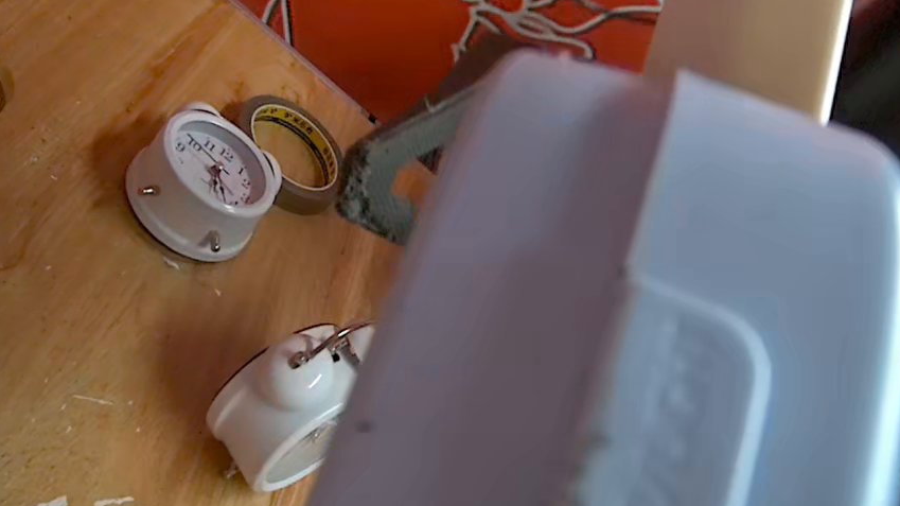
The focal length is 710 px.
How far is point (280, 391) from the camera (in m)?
0.345
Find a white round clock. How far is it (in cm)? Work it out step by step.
Location: (204, 179)
Edges: (158, 238), (246, 135)
Apparent size = √((246 - 158)² + (238 - 135)²) = 135 px
True size ≈ 9.2 cm
Depth = focal length · true size / apparent size = 710 · 9.2 / 135 = 48.4 cm
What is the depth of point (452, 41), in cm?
74.4
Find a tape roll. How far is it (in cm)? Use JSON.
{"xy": [267, 109], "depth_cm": 58.2}
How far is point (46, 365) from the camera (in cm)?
36.3
